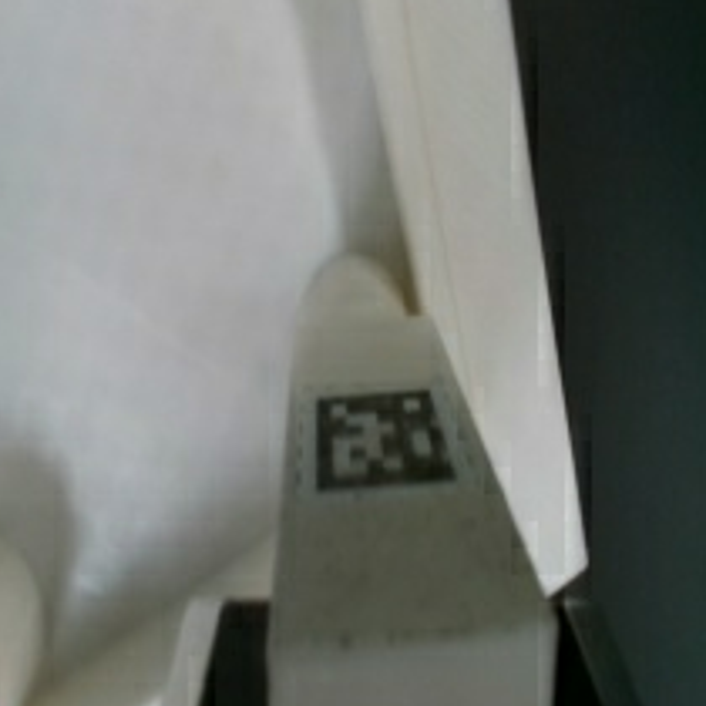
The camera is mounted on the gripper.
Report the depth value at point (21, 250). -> Point (21, 250) lies at roughly 13.3 centimeters from the camera.
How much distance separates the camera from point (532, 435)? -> Relative to the camera, point (532, 435) sits at a depth of 12.4 centimeters.
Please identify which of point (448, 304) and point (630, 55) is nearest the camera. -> Looking at point (448, 304) and point (630, 55), what sits nearer the lens is point (448, 304).
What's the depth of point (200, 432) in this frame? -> Point (200, 432) sits 14.5 centimeters from the camera.
